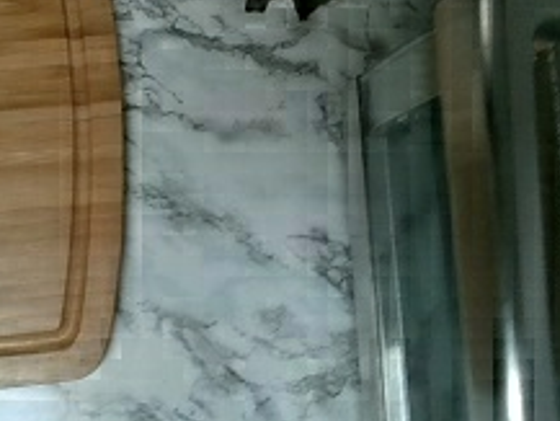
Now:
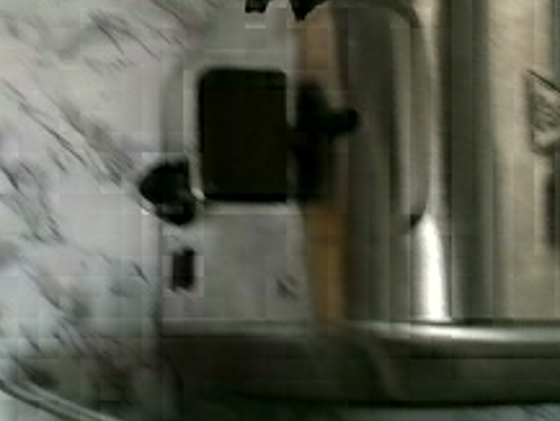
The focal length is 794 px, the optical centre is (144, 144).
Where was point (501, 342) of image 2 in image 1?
out of view
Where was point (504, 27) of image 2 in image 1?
out of view
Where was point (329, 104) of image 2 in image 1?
out of view
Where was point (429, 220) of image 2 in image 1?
out of view
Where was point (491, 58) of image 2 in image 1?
out of view
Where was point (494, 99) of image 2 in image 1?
out of view
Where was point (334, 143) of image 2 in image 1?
out of view
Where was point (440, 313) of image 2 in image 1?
out of view
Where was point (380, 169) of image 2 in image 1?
out of view
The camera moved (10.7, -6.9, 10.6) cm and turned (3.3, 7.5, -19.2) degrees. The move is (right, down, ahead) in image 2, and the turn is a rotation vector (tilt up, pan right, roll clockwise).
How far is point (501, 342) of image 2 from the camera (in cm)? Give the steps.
Match in image 1: out of view, so can't triangulate
Estimated depth ≈ 19.6 cm
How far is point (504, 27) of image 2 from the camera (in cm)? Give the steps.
Match in image 1: out of view, so can't triangulate
Estimated depth ≈ 20.9 cm
